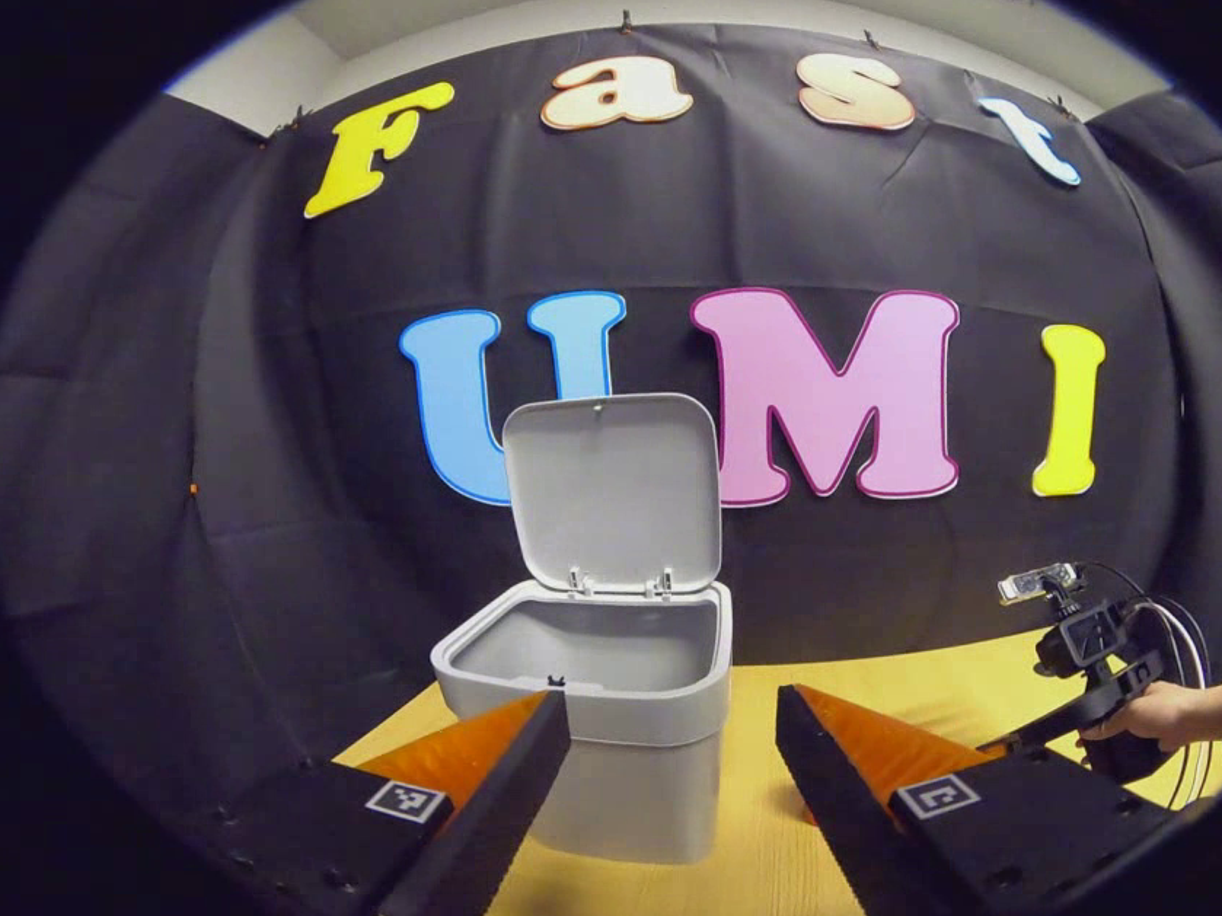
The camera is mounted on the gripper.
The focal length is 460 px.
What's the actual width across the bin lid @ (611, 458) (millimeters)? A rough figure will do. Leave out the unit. 198
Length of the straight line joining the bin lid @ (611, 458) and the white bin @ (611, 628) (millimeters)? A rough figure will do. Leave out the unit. 205
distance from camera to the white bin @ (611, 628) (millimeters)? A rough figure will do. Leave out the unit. 461
